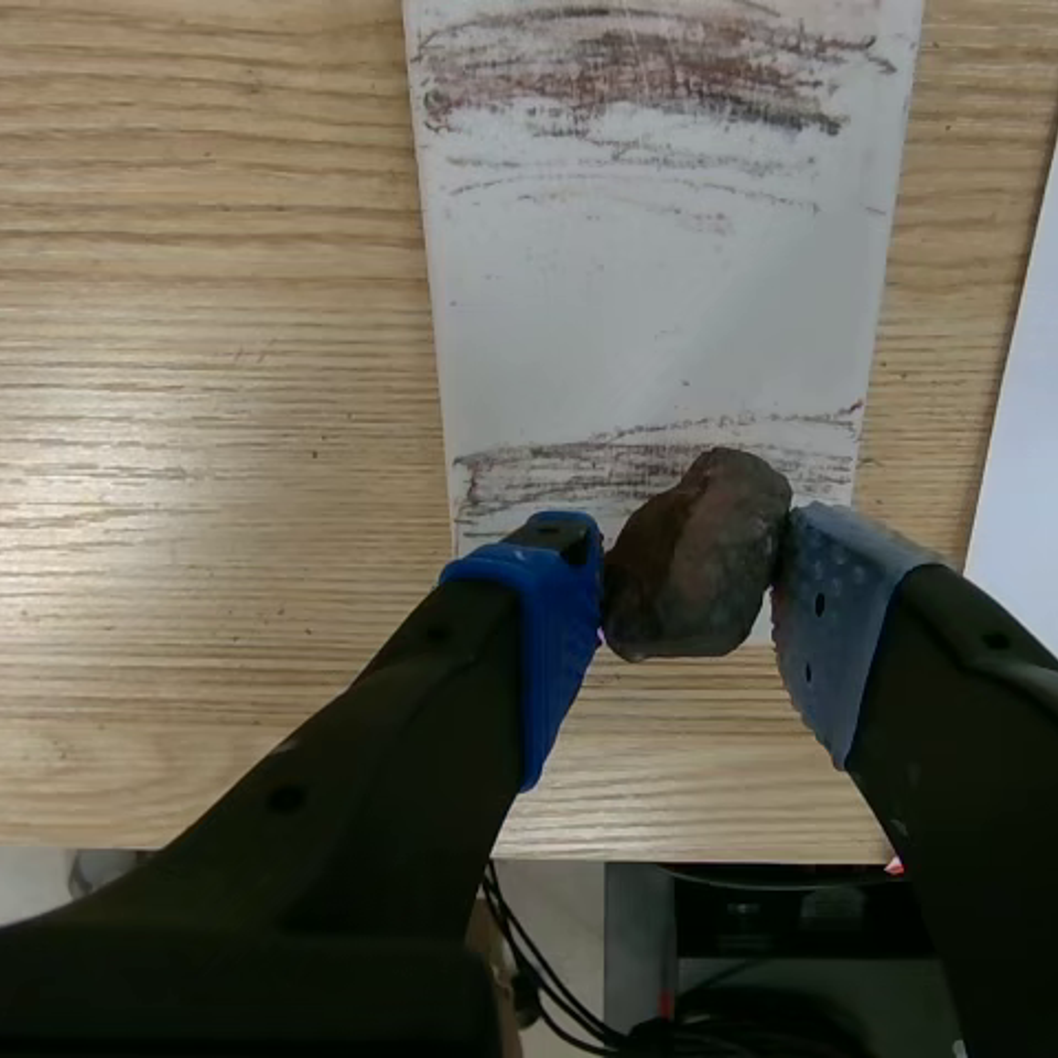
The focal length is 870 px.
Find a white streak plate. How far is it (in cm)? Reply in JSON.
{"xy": [657, 263], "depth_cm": 11.6}
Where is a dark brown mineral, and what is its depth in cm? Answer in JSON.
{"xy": [697, 556], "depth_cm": 12.6}
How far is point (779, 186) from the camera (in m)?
0.112
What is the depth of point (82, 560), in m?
0.153
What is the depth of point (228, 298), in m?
0.130
